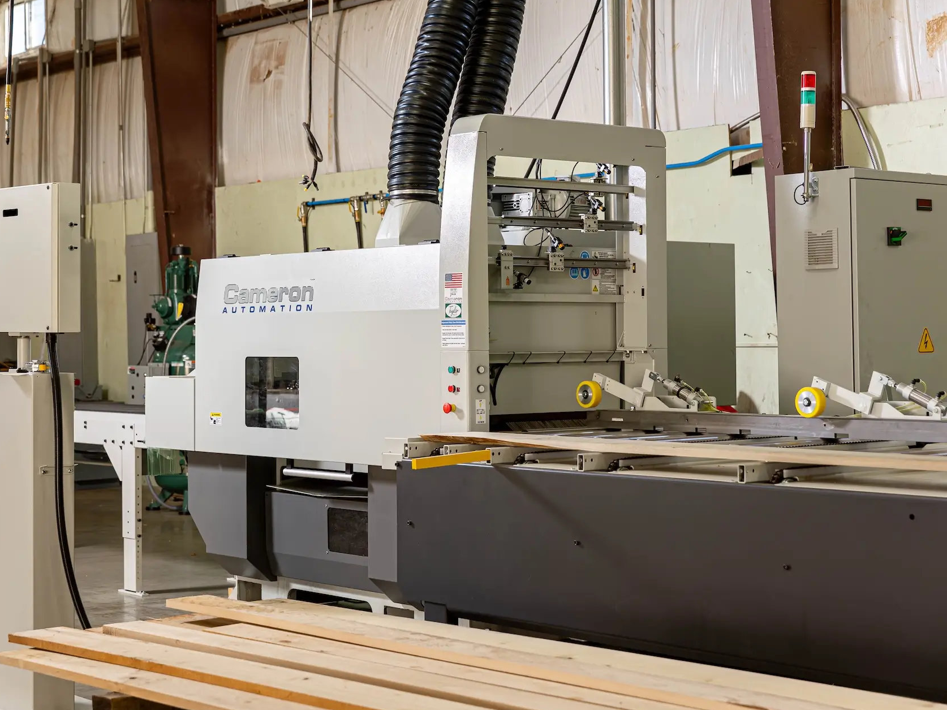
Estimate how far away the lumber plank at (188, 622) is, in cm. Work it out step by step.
Endpoints: (151, 619), (236, 623)
Actual size ≈ 21.6 cm
Apparent size = sqrt((236 - 151)^2 + (623 - 619)^2) = 85 px
Focal length ≈ 1210 px
Distance from the camera = focal length * actual size / apparent size = 1210 * 21.6 / 85 = 307.5 cm
